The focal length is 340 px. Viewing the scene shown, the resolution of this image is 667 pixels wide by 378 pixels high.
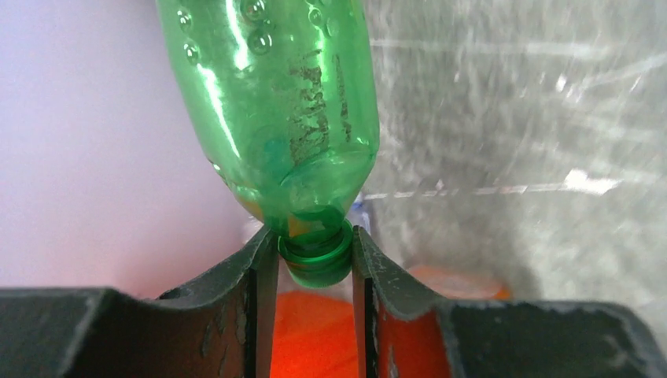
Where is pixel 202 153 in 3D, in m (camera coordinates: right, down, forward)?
(-0.252, -0.074, 0.657)

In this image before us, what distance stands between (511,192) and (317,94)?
27.8cm

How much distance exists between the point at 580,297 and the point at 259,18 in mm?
322

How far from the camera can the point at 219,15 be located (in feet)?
0.261

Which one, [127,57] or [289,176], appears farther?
[127,57]

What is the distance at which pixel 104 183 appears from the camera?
0.557 m

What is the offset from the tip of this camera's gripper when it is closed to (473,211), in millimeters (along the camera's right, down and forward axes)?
(148, 3, 191)

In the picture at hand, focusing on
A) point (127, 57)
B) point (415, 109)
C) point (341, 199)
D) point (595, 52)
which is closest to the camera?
point (341, 199)

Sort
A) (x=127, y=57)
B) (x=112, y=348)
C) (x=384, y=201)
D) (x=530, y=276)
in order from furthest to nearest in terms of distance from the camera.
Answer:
(x=127, y=57) → (x=384, y=201) → (x=530, y=276) → (x=112, y=348)

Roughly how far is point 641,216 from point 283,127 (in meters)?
0.283

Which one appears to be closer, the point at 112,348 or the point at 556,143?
the point at 112,348

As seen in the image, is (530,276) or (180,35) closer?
(180,35)

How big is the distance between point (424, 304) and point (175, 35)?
3.46 inches

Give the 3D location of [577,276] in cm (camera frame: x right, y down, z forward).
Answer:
(20.2, 7.0, 27.7)

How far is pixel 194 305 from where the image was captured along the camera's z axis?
6.2 cm

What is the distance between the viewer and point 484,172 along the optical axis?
32.9cm

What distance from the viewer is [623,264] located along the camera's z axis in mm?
254

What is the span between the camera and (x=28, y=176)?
1.641 feet

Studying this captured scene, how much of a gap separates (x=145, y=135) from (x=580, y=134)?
626mm

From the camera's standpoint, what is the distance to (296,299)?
0.545 metres

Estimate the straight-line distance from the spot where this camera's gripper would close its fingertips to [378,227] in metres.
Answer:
0.300

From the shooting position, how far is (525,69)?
29.3cm

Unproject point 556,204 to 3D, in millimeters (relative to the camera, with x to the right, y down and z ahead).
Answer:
(189, 11, 284)

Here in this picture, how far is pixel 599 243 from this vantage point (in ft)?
0.864

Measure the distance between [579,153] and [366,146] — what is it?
0.809ft

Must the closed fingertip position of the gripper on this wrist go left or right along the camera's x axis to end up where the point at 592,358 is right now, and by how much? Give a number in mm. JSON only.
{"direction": "right", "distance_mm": 30}

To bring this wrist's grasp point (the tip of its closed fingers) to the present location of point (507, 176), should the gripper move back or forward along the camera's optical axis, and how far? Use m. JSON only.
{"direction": "forward", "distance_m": 0.164}
